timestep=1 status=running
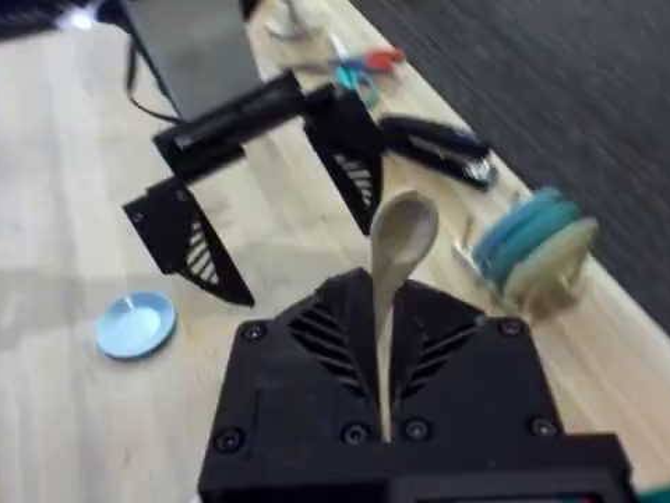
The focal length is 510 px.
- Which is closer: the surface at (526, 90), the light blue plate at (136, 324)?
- the light blue plate at (136, 324)
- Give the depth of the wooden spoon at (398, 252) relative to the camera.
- 20.0 cm
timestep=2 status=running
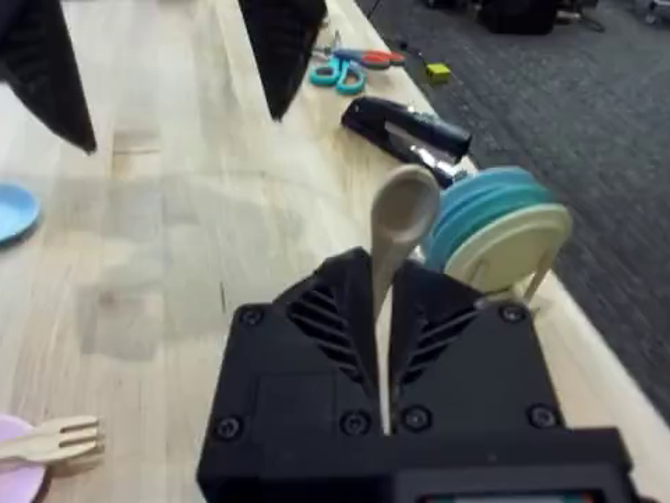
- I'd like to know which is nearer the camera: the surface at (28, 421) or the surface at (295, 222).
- the surface at (28, 421)
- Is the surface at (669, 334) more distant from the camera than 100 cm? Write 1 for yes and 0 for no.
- 1
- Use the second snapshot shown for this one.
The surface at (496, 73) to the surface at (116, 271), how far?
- 279.4 cm
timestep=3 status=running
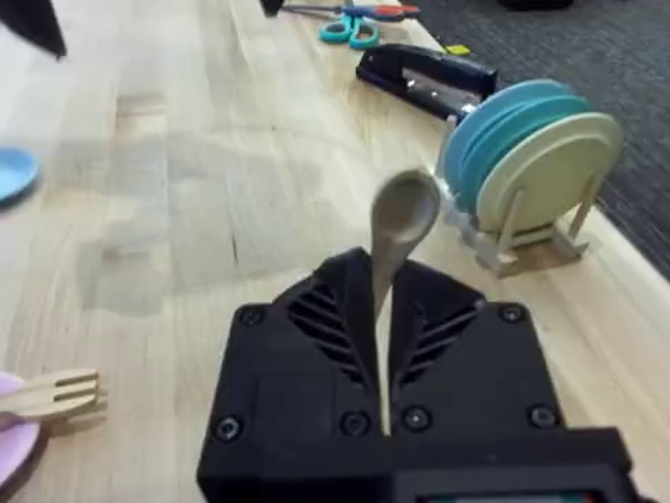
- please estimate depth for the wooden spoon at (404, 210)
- 19.8 cm
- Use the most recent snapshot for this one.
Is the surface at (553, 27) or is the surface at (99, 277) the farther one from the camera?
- the surface at (553, 27)
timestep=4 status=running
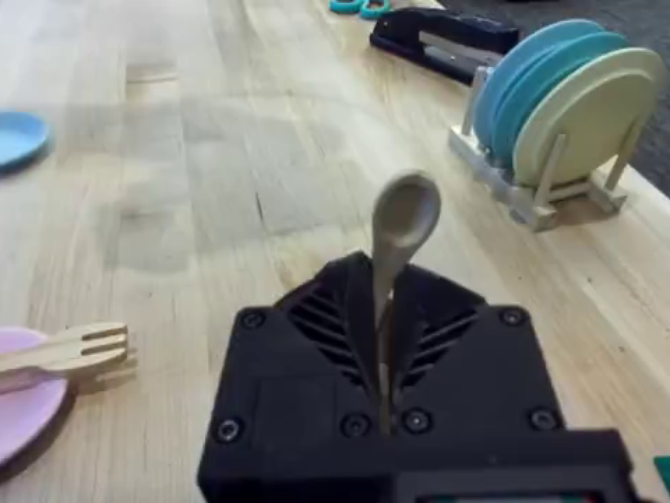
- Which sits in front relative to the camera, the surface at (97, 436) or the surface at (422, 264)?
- the surface at (97, 436)
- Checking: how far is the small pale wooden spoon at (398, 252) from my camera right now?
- 19.9 cm
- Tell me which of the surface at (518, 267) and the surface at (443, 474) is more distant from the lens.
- the surface at (518, 267)
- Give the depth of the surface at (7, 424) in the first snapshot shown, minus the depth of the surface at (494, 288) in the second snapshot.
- 8.0 cm
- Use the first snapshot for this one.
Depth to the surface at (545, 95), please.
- 194.9 cm
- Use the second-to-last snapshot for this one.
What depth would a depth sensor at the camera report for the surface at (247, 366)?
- 13.1 cm
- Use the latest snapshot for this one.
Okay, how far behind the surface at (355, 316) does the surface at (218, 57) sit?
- 39.9 cm
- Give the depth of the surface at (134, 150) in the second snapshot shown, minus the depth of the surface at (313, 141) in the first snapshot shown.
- 18.6 cm
